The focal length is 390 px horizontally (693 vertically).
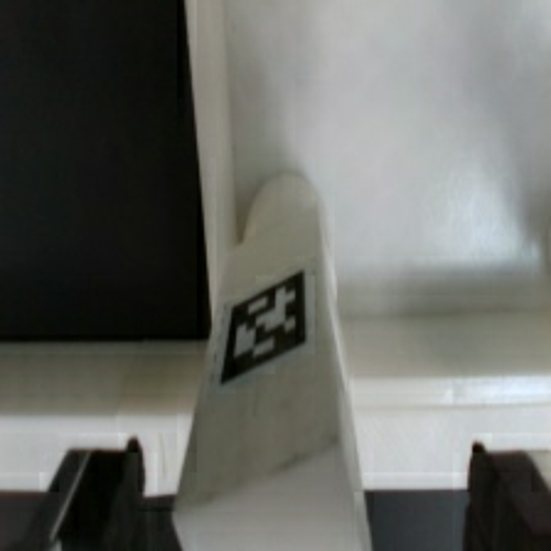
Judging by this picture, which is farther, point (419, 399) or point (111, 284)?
point (111, 284)

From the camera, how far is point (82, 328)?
16.6 centimetres

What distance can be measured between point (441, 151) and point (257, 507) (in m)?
0.11

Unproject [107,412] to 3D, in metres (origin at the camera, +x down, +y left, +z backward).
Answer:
(0.029, 0.063, -0.143)

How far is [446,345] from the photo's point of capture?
14.3 centimetres

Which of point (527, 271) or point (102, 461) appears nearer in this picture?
point (102, 461)

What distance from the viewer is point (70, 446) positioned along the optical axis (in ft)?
0.48

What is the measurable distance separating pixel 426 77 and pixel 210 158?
0.08 meters

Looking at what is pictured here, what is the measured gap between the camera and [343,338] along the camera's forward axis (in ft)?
0.49

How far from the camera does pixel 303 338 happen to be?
0.08 meters

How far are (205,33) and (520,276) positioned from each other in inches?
5.00

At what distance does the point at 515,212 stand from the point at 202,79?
116 millimetres

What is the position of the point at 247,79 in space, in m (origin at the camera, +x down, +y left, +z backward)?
(-0.038, 0.011, -0.138)

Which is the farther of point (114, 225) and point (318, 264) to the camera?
point (114, 225)

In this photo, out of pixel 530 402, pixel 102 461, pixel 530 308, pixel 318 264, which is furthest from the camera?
pixel 530 308

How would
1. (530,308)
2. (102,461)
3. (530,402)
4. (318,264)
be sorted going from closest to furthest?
1. (102,461)
2. (318,264)
3. (530,402)
4. (530,308)

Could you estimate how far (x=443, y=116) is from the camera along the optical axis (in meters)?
0.14

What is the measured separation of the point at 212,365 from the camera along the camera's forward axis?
9.0cm

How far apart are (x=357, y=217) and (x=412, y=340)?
0.108 feet

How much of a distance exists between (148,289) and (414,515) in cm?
13.4

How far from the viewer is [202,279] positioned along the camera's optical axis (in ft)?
0.52

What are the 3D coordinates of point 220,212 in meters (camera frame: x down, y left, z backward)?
(-0.011, 0.020, -0.128)

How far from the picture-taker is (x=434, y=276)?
0.15 metres
